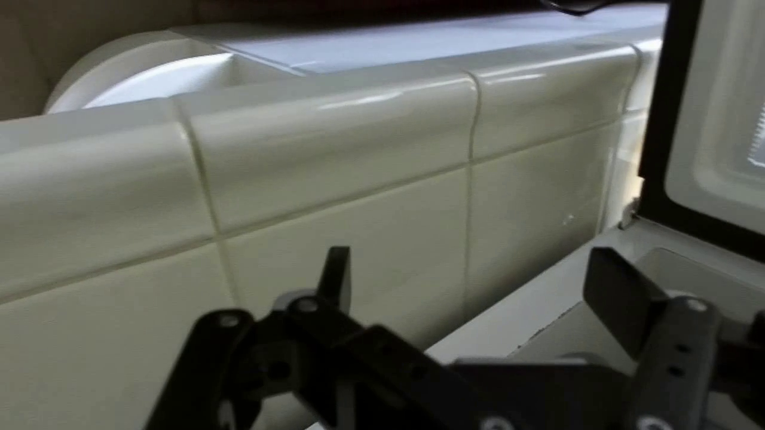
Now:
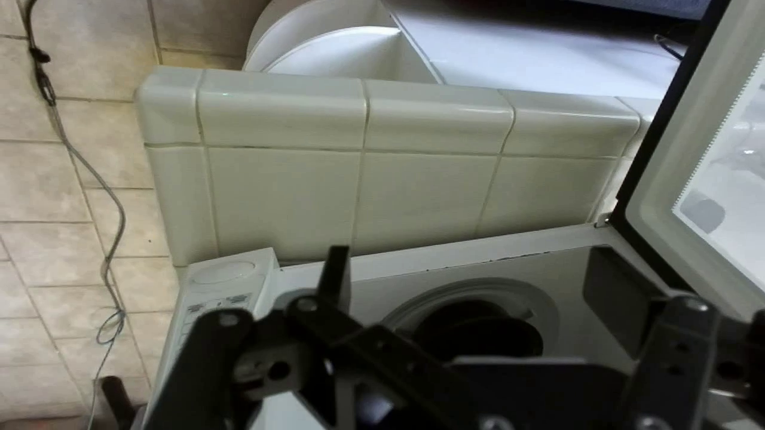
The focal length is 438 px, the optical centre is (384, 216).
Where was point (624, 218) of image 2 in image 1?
[666, 198]
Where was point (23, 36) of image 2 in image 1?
out of view
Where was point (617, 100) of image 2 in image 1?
[585, 39]
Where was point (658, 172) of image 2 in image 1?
[708, 111]
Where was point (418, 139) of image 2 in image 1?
[328, 176]
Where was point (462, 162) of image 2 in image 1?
[416, 195]
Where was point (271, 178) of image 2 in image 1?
[12, 377]
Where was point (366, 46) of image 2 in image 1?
[189, 88]
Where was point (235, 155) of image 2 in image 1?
out of view
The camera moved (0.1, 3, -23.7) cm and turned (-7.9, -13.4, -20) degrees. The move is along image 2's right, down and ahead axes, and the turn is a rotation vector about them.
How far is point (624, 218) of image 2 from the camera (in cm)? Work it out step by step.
In image 1: (666, 198)
Lens distortion: small
Corrected for the turn = (666, 198) rotated by (7.9, 13.4, 20) degrees = (835, 267)
Disparity in x = 835 - 624 = 211 px
Pixels from centre = 835 - 384 = 451 px
Depth = (focal length * move right - pixels from centre * move ahead) / disparity = (438 * 0.1 - 451 * (-23.7)) / 211 = (43.8 - (-10688.7)) / 211 = 10732.5 / 211 = 50.9 cm
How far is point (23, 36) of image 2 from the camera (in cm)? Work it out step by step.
In image 1: out of view, so can't triangulate
Depth: about 112.2 cm
